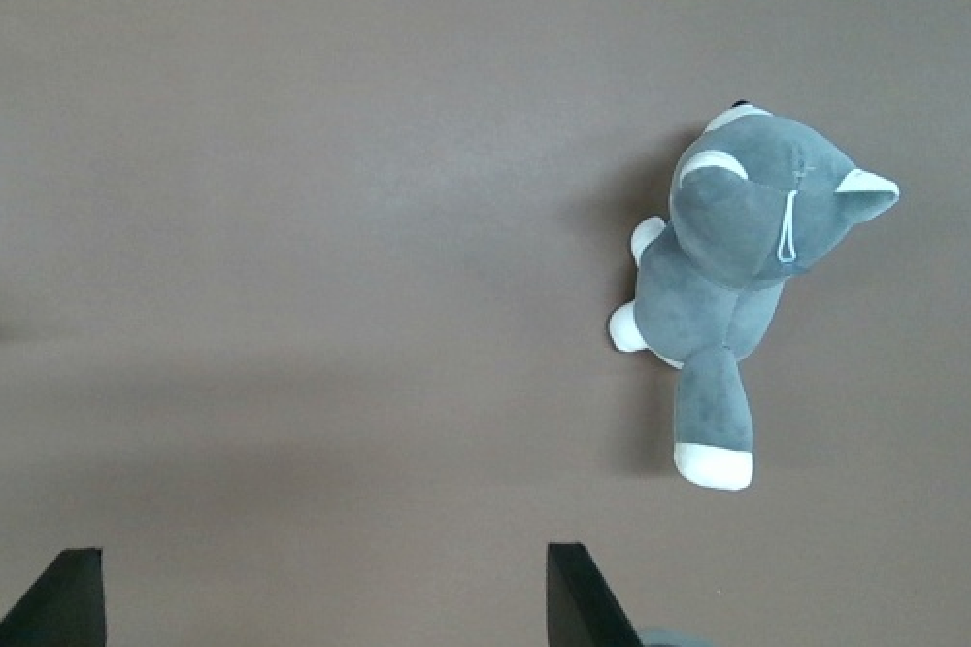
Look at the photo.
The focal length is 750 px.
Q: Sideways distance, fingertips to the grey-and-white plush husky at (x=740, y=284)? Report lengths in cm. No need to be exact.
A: Right: 27 centimetres.
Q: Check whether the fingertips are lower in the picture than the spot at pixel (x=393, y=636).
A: No.
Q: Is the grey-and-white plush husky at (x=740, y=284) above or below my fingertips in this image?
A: Above.
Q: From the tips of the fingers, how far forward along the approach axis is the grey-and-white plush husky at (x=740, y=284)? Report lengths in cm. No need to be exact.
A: 35 centimetres.
